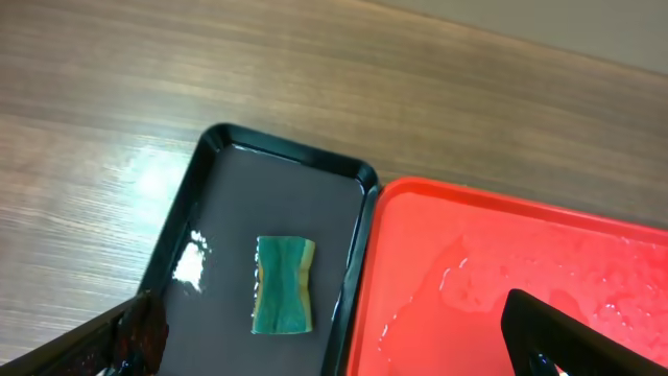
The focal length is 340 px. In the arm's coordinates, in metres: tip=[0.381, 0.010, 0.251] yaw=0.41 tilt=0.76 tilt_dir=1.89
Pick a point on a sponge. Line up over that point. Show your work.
Sponge: pixel (284, 284)
Spot straight below the gripper: (311, 299)
Error right in the image ≈ -0.025 m
Error up in the image ≈ 0.012 m
Image right, in the arm's axes = (cos(yaw), sin(yaw)) = (cos(0.41), sin(0.41)) = (0.917, 0.399)
Image up, in the arm's axes = (-sin(yaw), cos(yaw)) = (-0.399, 0.917)
Move = error right × image right + error up × image up = -0.025 × (0.917, 0.399) + 0.012 × (-0.399, 0.917) = (-0.028, 0.001) m
Target = tip + move = (0.381, 0.010) + (-0.028, 0.001) = (0.353, 0.011) m
Length of the move = √((-0.028)² + 0.001²) = 0.028 m
Lined up before the move (within 0.02 m)? 0.028 ≥ 0.02, so no
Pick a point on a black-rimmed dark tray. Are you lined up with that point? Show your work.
Black-rimmed dark tray: pixel (209, 240)
Spot straight below the gripper: (311, 299)
Error right in the image ≈ -0.106 m
Error up in the image ≈ 0.056 m
Image right, in the arm's axes = (cos(yaw), sin(yaw)) = (cos(0.41), sin(0.41)) = (0.917, 0.399)
Image up, in the arm's axes = (-sin(yaw), cos(yaw)) = (-0.399, 0.917)
Move = error right × image right + error up × image up = -0.106 × (0.917, 0.399) + 0.056 × (-0.399, 0.917) = (-0.120, 0.009) m
Target = tip + move = (0.381, 0.010) + (-0.120, 0.009) = (0.261, 0.019) m
Length of the move = √((-0.120)² + 0.009²) = 0.120 m
Lined up (within 0.02 m)? 0.120 ≥ 0.02, so no
